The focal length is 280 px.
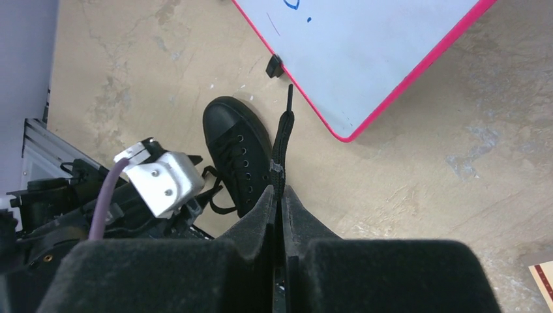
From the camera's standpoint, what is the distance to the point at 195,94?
43.7 centimetres

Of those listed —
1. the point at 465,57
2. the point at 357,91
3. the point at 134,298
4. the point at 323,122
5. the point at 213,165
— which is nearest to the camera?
the point at 134,298

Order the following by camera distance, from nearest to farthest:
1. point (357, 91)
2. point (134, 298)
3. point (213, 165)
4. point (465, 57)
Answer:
point (134, 298) → point (357, 91) → point (465, 57) → point (213, 165)

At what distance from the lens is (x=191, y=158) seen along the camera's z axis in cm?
39.2

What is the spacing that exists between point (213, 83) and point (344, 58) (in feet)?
0.80

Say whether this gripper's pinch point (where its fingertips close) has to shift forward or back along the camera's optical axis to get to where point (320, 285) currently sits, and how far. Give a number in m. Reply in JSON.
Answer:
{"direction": "back", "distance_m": 0.118}

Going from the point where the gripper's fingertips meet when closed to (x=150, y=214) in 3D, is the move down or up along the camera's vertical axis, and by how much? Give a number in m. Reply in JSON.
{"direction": "down", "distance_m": 0.040}

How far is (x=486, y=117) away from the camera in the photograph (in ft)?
0.94

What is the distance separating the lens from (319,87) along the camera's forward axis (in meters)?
0.29

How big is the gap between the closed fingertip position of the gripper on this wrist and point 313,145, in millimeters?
225

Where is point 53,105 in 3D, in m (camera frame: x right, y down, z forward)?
(-0.489, -0.119, 0.599)

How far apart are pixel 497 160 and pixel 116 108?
580 mm

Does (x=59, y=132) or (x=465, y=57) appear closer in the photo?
(x=465, y=57)

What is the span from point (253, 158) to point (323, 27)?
17.6 centimetres

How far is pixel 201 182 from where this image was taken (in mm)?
265

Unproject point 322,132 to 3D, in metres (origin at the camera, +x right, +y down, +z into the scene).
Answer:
(0.052, -0.036, 0.360)

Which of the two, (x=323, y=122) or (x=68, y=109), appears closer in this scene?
(x=323, y=122)

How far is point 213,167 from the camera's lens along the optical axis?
16.52 inches

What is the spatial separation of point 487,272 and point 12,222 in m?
0.46

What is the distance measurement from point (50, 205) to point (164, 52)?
29.3 centimetres

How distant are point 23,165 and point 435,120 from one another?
2.820 ft

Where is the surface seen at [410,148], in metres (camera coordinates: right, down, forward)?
(0.146, -0.015, 0.320)

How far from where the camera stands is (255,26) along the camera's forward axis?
0.34 m

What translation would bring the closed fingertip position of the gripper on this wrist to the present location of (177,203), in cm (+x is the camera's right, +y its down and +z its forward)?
(-9.0, 2.2, 9.9)

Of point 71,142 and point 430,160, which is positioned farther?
point 71,142

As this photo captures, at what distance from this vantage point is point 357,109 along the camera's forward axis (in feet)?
0.86

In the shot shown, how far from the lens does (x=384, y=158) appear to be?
333 mm
